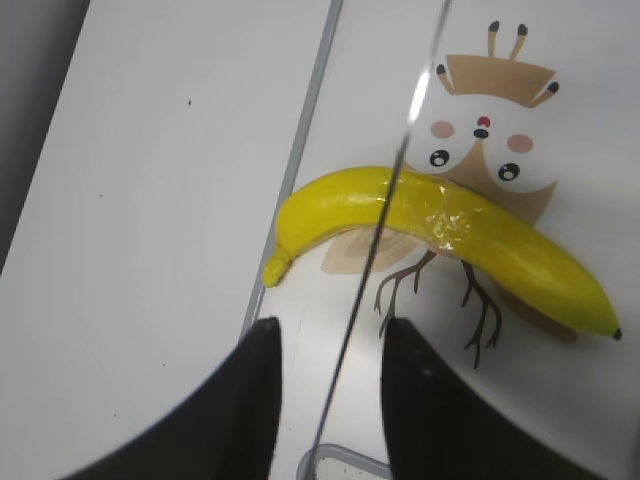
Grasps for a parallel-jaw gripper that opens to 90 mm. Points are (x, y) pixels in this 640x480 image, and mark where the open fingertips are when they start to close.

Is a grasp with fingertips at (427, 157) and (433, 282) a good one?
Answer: Yes

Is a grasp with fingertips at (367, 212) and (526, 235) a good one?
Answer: No

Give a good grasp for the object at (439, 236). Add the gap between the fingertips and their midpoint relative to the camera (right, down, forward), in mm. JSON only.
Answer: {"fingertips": [[382, 156], [398, 262]], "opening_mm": 64, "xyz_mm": [41, -9, 284]}

